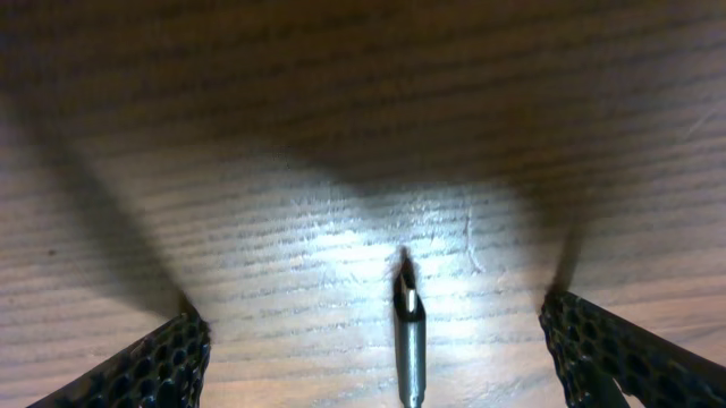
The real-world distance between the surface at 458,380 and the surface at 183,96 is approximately 0.108 metres.
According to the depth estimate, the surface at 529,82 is 0.062 metres from the camera.
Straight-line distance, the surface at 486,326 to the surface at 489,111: 0.061 metres.
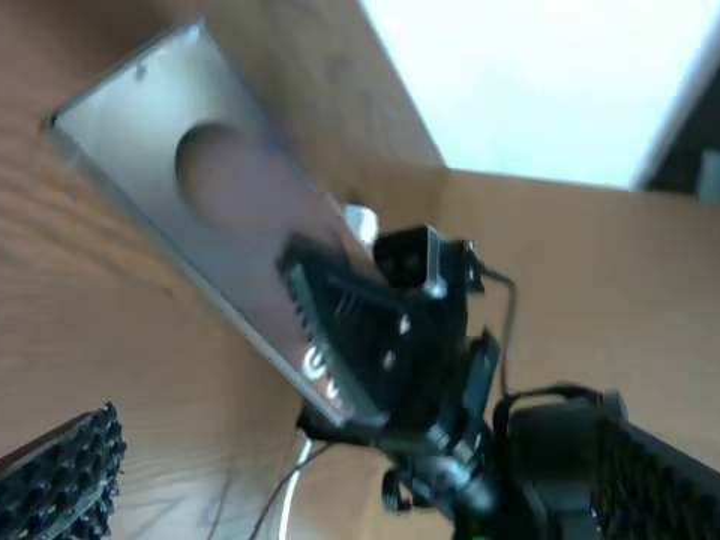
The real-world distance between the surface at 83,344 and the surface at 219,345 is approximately 0.139 metres.
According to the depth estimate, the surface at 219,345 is 0.431 metres from the camera.
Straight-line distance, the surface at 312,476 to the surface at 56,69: 0.563 metres.
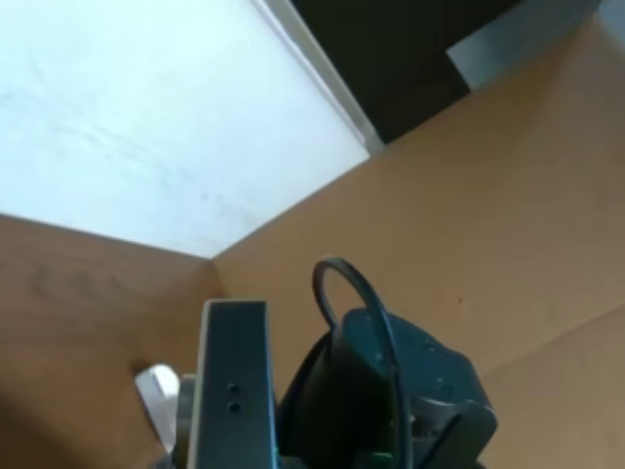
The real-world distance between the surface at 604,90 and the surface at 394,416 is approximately 0.941 metres.
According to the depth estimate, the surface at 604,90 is 1.024 metres from the camera.
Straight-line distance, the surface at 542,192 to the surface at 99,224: 0.668 metres.
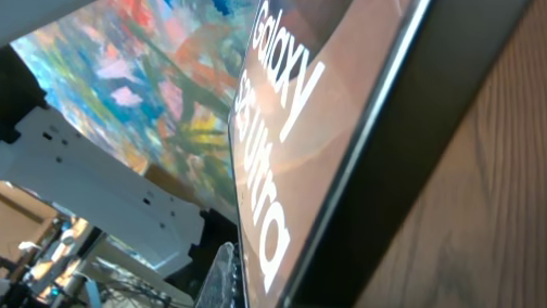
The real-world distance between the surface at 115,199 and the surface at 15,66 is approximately 0.140 metres.
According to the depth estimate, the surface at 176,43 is 0.963 metres from the camera.
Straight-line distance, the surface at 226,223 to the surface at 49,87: 1.421 metres.
